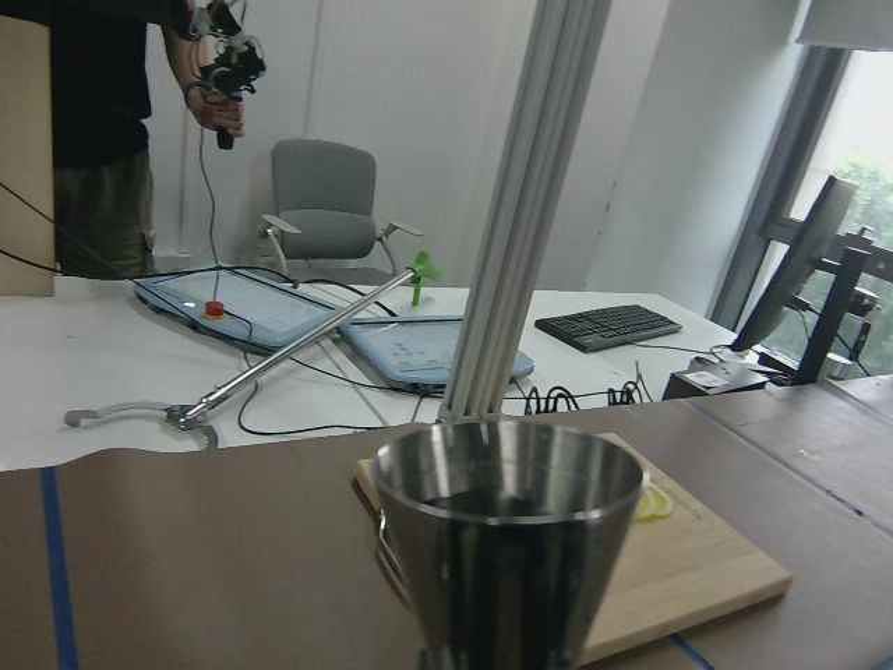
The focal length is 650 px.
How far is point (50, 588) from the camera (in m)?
0.411
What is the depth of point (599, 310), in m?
1.582
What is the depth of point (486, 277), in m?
0.635
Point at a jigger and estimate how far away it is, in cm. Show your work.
Position in the image: (494, 547)
Endpoints: (392, 545), (621, 545)
Size in pixels = 621 - 392 = 229 px
True size ≈ 7.9 cm
Distance = focal length · true size / size in pixels = 650 · 7.9 / 229 = 22.4 cm
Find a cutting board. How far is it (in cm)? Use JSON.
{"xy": [687, 571], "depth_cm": 55.1}
